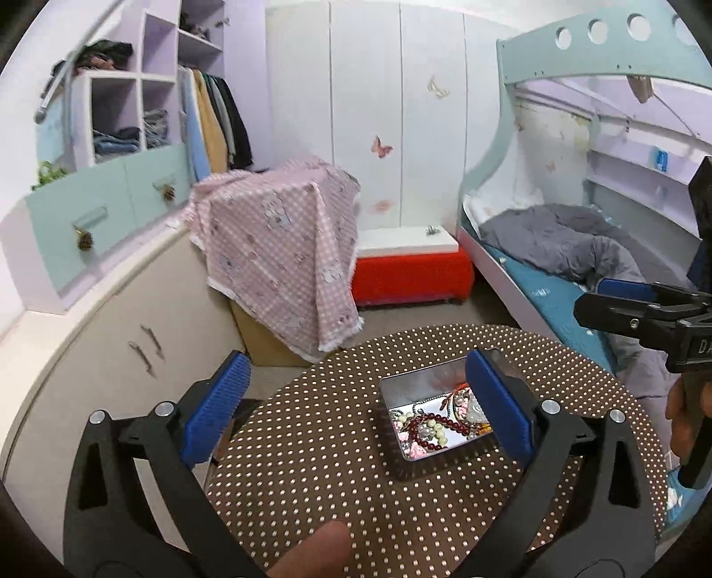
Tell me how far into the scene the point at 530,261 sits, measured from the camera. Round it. approximately 1.08 m
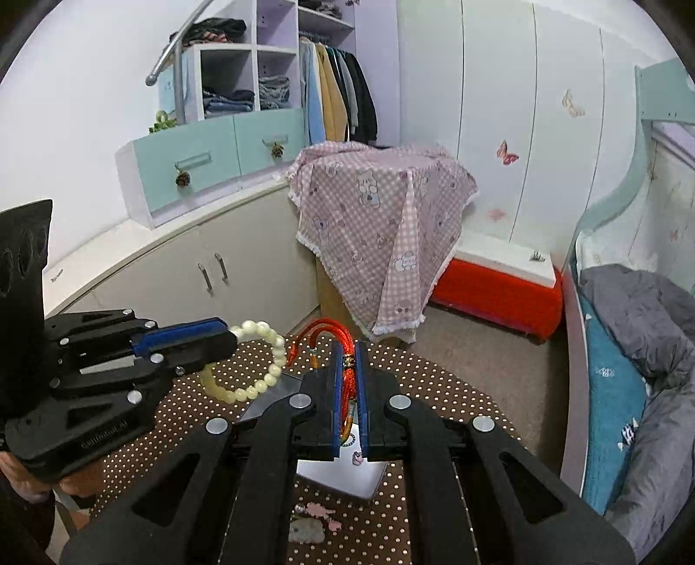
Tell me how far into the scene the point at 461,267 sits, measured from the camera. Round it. approximately 1.22 m
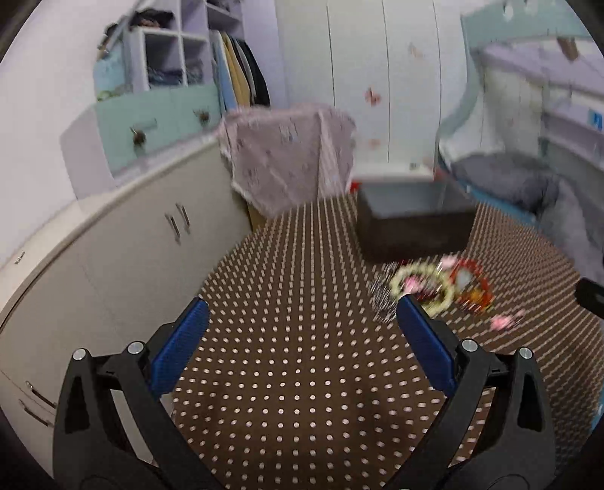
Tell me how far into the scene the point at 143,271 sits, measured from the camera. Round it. approximately 0.57 m
